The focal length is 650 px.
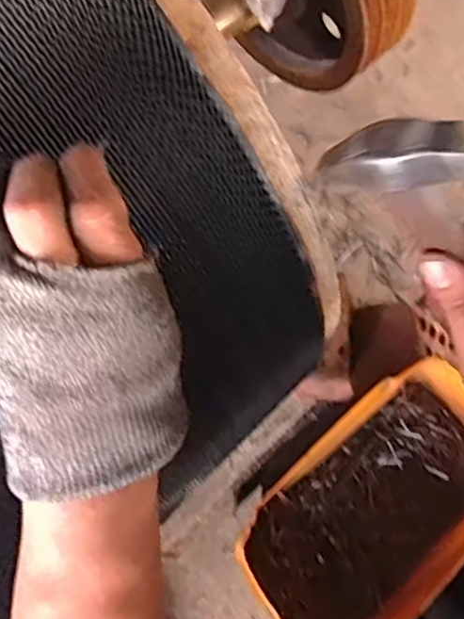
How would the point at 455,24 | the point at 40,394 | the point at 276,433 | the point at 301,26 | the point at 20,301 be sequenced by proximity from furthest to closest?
1. the point at 455,24
2. the point at 276,433
3. the point at 301,26
4. the point at 40,394
5. the point at 20,301

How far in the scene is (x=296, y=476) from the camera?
52.7cm

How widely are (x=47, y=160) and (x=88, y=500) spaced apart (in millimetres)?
146

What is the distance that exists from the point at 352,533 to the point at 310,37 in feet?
1.74

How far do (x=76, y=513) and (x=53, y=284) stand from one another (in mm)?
108

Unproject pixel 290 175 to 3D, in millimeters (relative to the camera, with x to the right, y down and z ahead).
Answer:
(35, -81, 383)

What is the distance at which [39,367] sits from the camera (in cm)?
26.8

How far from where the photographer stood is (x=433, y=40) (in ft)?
3.67

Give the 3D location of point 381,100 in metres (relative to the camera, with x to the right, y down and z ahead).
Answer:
(0.247, -0.345, 1.021)

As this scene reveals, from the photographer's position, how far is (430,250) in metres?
0.34

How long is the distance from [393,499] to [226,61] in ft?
1.20

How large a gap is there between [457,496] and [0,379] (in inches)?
15.51

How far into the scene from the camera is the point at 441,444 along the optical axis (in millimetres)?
549

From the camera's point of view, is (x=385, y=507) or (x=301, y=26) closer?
(x=385, y=507)

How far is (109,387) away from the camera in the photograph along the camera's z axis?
0.28 m

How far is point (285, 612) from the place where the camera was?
0.50m

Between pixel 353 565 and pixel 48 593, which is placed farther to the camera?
pixel 353 565

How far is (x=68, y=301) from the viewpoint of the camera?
25.3 centimetres

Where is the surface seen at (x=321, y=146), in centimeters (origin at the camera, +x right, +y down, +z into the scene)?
(15.4, -28.2, 108.5)

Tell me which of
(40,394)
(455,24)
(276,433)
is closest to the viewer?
(40,394)

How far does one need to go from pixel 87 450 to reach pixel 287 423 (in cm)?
66.2

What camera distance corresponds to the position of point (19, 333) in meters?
0.26

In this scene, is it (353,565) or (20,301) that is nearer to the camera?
(20,301)
